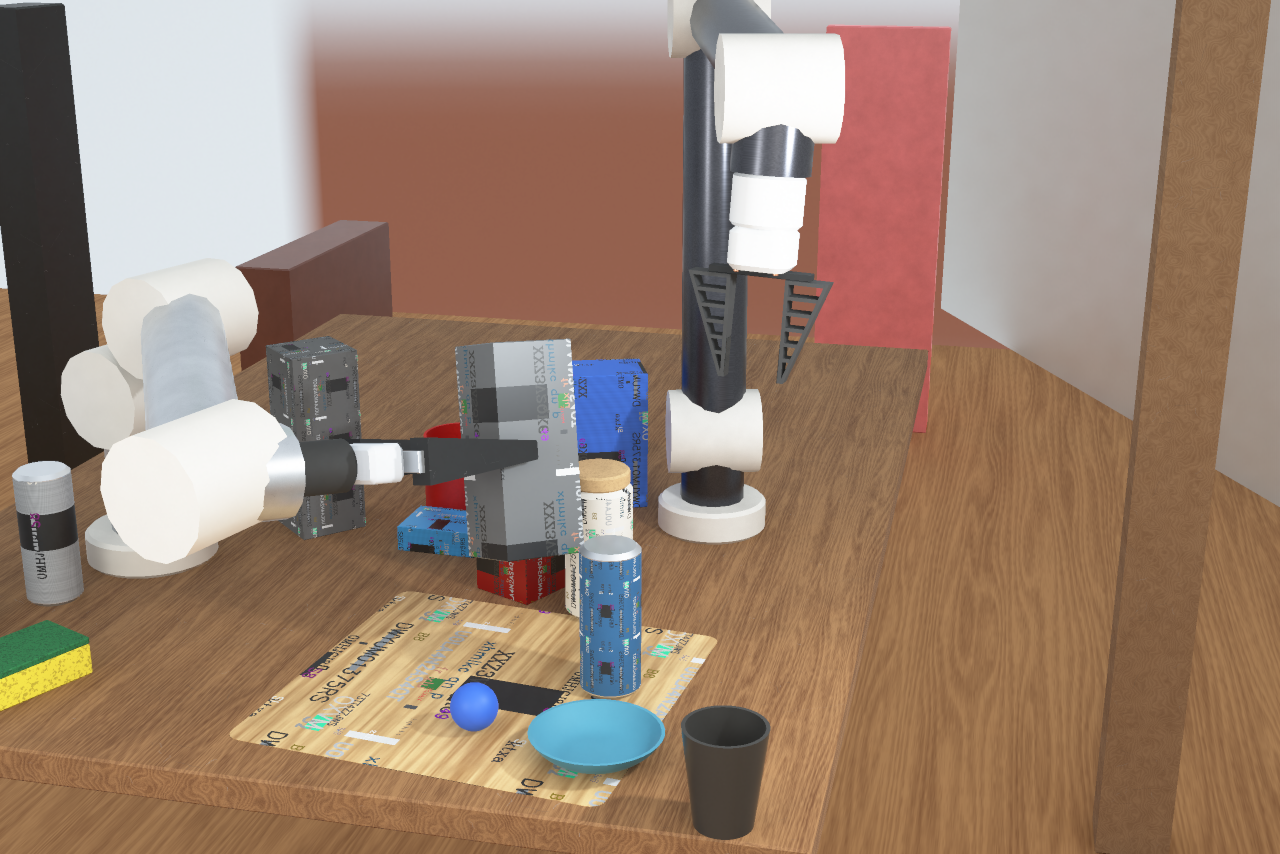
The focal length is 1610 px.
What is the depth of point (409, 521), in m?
1.708
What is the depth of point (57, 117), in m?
3.404
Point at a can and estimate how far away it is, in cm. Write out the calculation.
Pixel: (610, 616)
Edges: (610, 535), (610, 699)
Apparent span = 699 − 535 = 164 px
Physical span ≈ 14.1 cm
Distance from the camera = focal length × physical span / apparent span = 1610 × 14.1 / 164 = 138.4 cm
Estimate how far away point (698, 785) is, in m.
1.164
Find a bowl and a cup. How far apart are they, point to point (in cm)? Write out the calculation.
Bowl: at (596, 735), depth ≈ 131.4 cm
Cup: at (724, 768), depth ≈ 114.8 cm
Difference across the image ≈ 9.6 cm
Depth difference = 131.4 − 114.8 = 16.6 cm
Total distance = √(difference across the image² + depth difference²) = √(9.6² + 16.6²) = 19.2 cm
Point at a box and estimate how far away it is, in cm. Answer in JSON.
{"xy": [318, 412], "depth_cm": 170.0}
